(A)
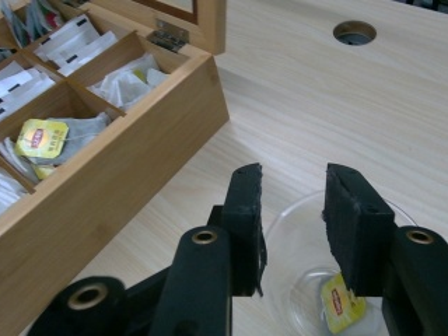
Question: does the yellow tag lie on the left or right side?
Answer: Left.

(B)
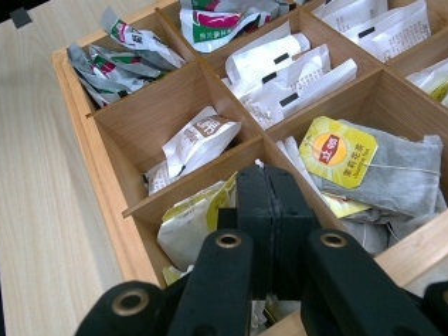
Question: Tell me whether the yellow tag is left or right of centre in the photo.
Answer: Right.

